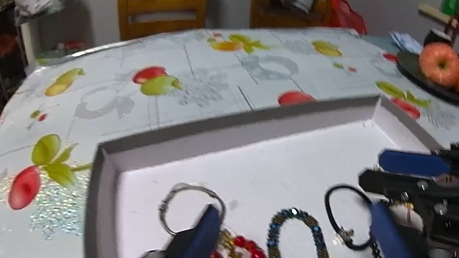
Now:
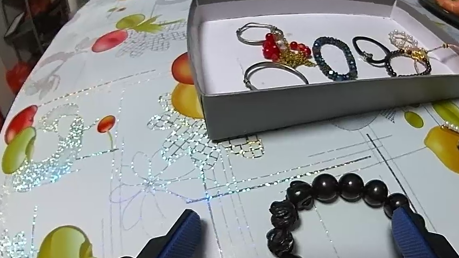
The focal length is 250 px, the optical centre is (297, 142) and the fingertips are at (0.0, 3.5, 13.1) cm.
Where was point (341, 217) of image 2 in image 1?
out of view
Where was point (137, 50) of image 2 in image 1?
[49, 226]
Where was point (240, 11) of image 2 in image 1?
[167, 156]
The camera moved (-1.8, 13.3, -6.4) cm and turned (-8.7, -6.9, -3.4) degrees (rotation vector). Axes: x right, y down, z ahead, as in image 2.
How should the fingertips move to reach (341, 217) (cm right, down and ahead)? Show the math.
Match in image 1: out of view, so can't triangulate
Estimated depth ≈ 13.3 cm
Right of the camera = (x - centre x) · depth / focal length = (341 - 297) · 13.3 / 250 = 2.3 cm
Down from the camera = (y - centre y) · depth / focal length = (217 - 142) · 13.3 / 250 = 4.0 cm
From the fingertips = (right, down, depth) - fingertips = (2.3, 4.0, 13.3) - (0.0, 3.5, 13.1) = (2.3, 0.5, 0.2) cm
Would the fingertips close on that exact spot? maybe
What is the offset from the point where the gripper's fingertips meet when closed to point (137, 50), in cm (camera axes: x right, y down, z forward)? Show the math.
Match in image 1: (49, 226)
Lens distortion: too large to triangulate
Estimated depth ≈ 21.2 cm
Right of the camera ≈ -16.9 cm
Down from the camera ≈ -9.8 cm
From the fingertips = (right, down, depth) - fingertips = (-16.9, -9.8, 21.2) - (0.0, 3.5, 13.1) = (-16.9, -13.3, 8.1) cm
Would the fingertips close on that exact spot? no
